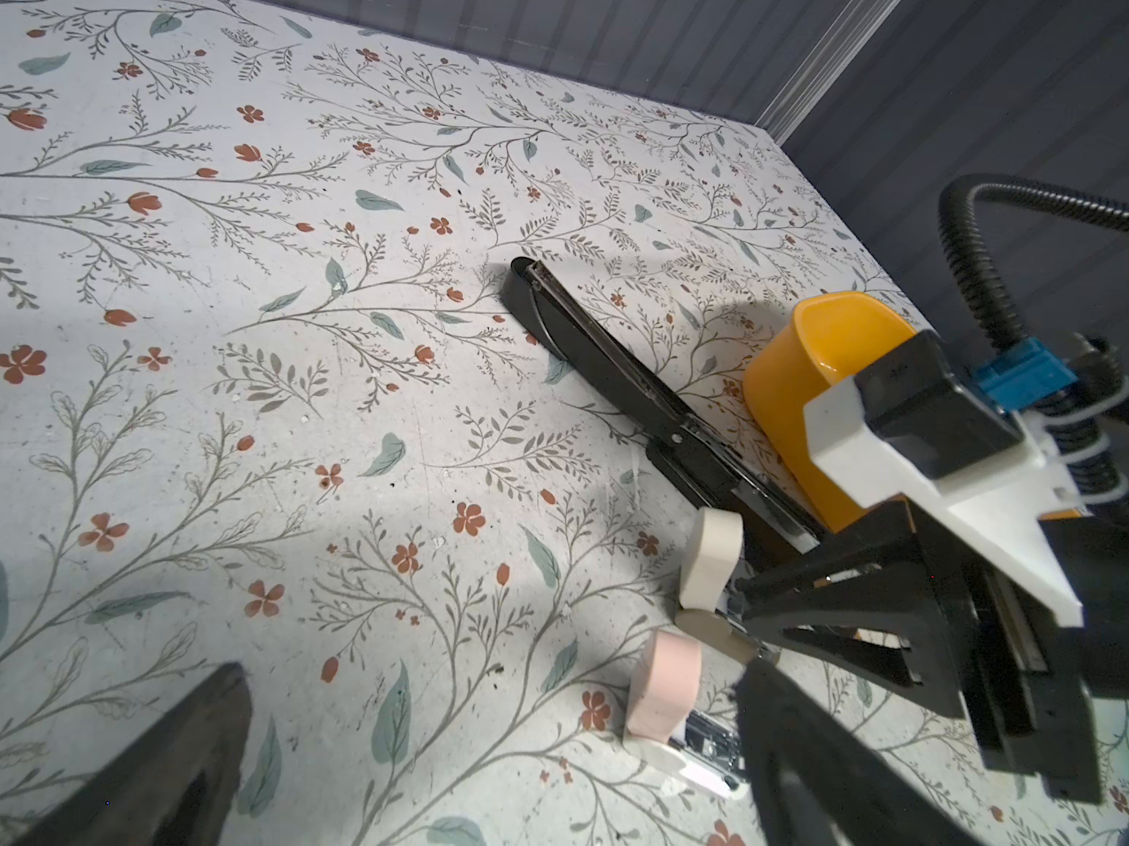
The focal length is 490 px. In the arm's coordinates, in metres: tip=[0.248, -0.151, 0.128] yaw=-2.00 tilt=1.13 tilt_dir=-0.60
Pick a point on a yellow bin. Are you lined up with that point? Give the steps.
Yellow bin: at (840, 331)
Going straight down, the gripper lands at: (379, 744)
Gap right in the image ≈ 0.334 m
Gap up in the image ≈ 0.270 m
Image right, in the arm's axes = (cos(yaw), sin(yaw)) = (cos(-2.00), sin(-2.00)) = (-0.416, -0.909)
Image up, in the arm's axes = (-sin(yaw), cos(yaw)) = (0.909, -0.416)
Move = gap right × image right + gap up × image up = 0.334 × (-0.416, -0.909) + 0.270 × (0.909, -0.416) = (0.106, -0.416) m
Target = tip + move = (0.248, -0.151) + (0.106, -0.416) = (0.354, -0.567) m
Length of the move = √(0.106² + (-0.416)²) = 0.429 m
Lined up (within 0.02 m)? 0.429 ≥ 0.02, so no
